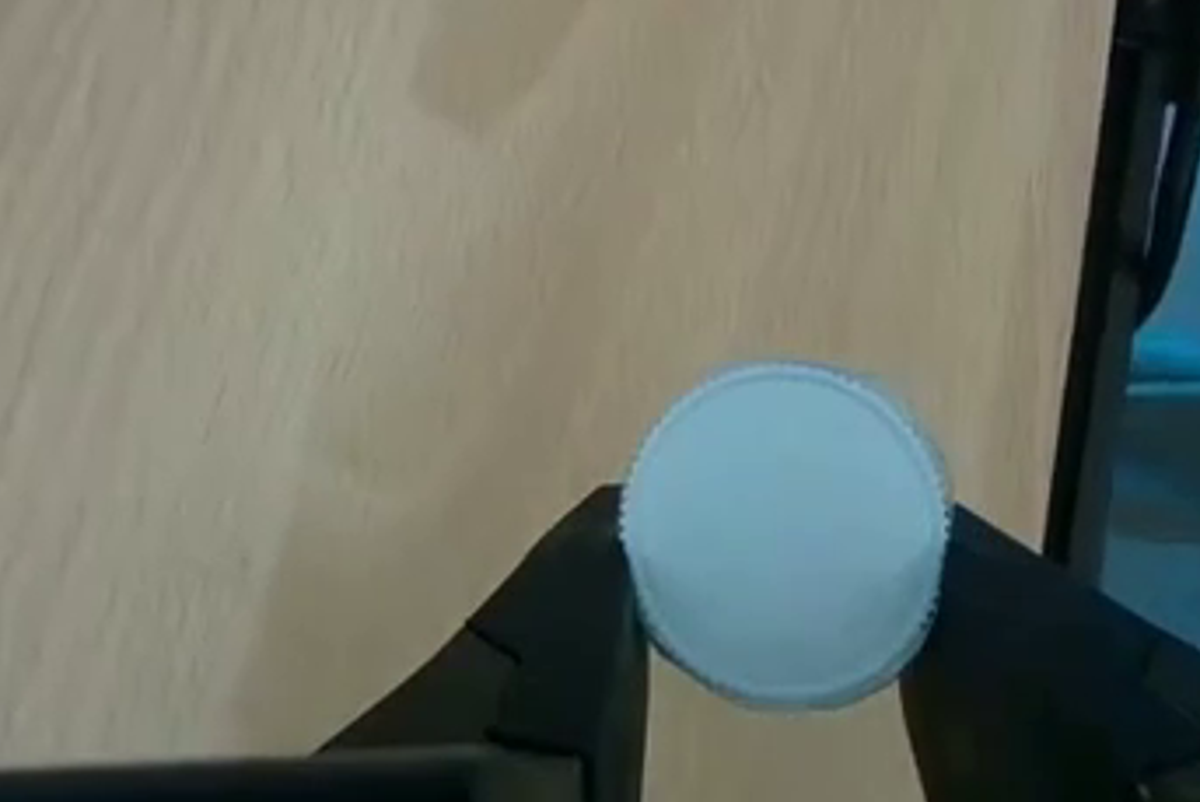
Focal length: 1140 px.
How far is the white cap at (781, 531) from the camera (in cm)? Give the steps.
True size ≈ 2.8 cm
Opposite edges: (751, 701), (812, 367)
Size in the image = sqrt((812 - 751)^2 + (701 - 367)^2) = 340 px
Distance from the camera = focal length * true size / size in the image = 1140 * 2.8 / 340 = 9.4 cm
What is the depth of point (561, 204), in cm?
17.0
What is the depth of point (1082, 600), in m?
0.08
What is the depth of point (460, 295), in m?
0.17
